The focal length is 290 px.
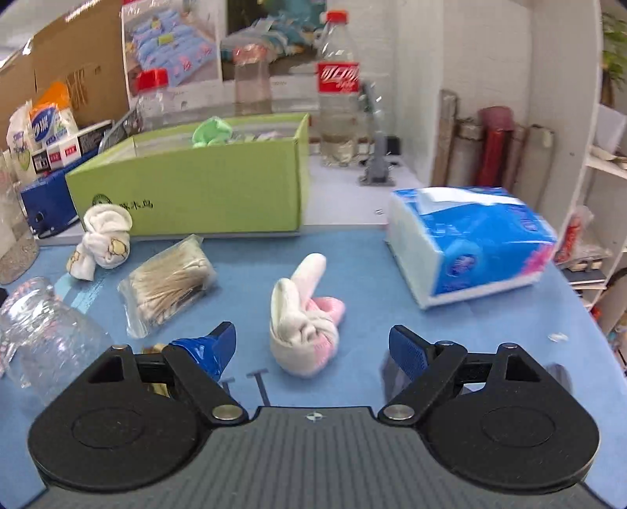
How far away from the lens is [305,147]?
0.958ft

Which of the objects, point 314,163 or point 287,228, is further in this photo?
point 314,163

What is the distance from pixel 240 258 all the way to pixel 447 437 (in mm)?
245

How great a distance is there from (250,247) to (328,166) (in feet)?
0.68

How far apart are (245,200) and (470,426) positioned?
24.4cm

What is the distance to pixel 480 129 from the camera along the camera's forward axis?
46.6 cm

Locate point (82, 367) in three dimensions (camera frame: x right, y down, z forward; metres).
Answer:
(-0.144, 0.069, 0.128)

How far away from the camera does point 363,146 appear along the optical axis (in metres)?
0.47

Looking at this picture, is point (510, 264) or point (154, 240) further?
point (154, 240)

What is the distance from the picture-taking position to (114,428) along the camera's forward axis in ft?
0.14

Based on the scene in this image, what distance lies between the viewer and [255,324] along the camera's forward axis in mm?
205

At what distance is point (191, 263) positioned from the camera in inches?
8.50

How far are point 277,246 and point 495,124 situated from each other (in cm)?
49.5

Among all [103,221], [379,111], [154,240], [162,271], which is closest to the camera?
[162,271]

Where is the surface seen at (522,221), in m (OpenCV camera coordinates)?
(0.170, -0.028, 0.195)

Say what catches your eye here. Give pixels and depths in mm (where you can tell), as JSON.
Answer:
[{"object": "pink-and-white sock roll", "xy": [303, 319]}, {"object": "desk", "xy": [372, 274], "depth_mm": 246}]

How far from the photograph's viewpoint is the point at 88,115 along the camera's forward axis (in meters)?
0.45

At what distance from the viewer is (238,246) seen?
28.1cm
